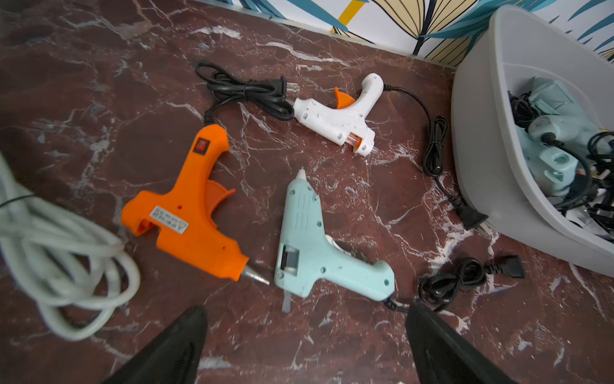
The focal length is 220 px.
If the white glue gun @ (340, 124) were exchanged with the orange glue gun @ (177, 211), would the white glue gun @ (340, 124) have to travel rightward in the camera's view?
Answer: no
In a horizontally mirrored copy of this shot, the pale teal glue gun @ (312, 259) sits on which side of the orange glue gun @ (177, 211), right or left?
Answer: left
